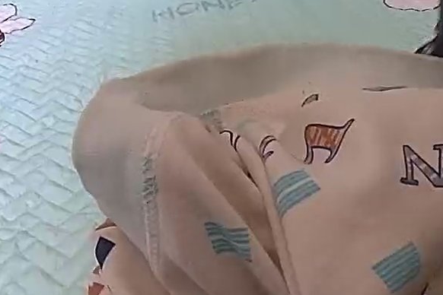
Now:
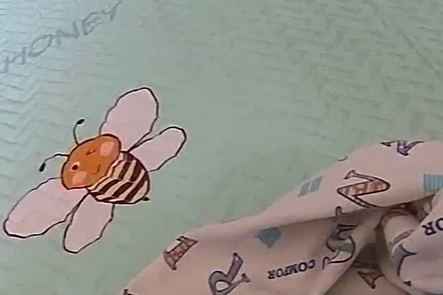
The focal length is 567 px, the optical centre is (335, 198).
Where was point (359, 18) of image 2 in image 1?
out of view
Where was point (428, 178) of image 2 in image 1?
out of view
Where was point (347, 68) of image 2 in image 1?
out of view
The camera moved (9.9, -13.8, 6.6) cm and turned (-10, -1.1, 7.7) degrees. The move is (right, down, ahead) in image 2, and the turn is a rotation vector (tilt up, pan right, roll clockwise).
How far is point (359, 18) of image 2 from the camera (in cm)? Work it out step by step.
Same point in image 1: out of view, so can't triangulate
Depth by eye ~ 45.6 cm
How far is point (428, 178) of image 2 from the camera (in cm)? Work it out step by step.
Same point in image 1: out of view, so can't triangulate
Depth by eye ~ 23.3 cm
